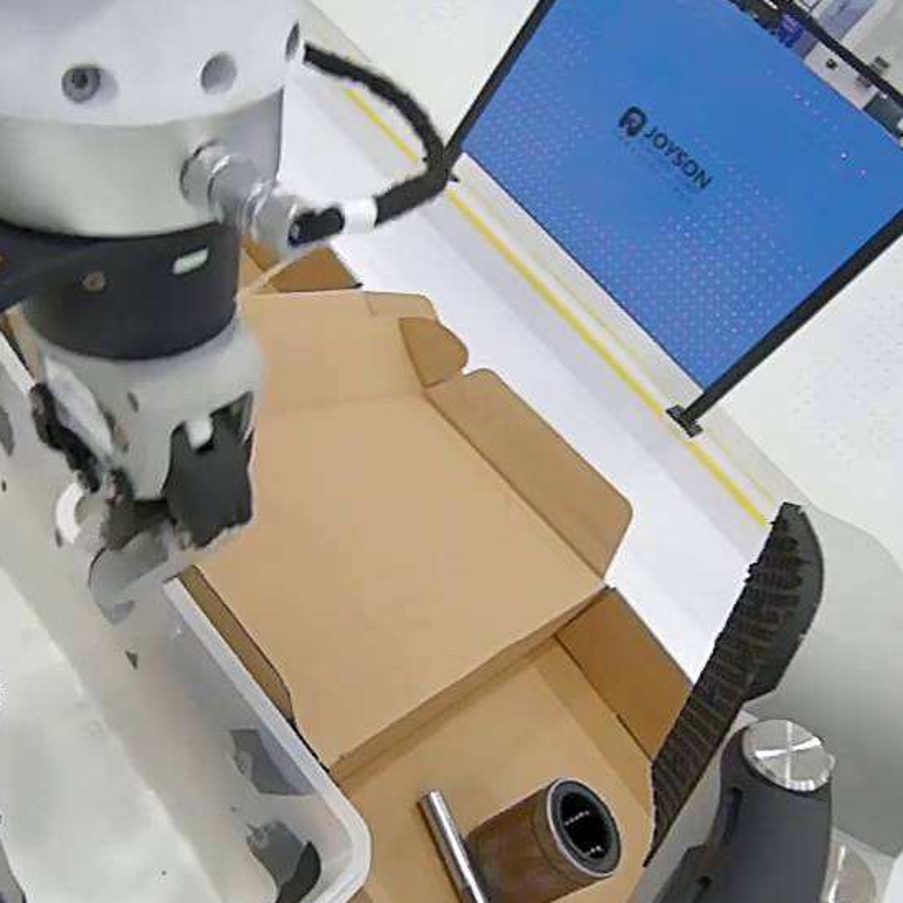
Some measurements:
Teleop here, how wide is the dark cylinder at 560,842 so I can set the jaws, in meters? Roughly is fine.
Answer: The dark cylinder at 560,842: about 0.05 m.
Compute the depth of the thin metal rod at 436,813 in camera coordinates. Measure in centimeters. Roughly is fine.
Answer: The thin metal rod at 436,813 sits about 43 cm away.
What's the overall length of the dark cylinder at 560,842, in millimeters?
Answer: 75 mm end to end.
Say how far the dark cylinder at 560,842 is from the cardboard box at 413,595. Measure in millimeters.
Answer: approx 149 mm
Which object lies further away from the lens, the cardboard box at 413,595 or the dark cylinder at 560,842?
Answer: The more distant is the cardboard box.
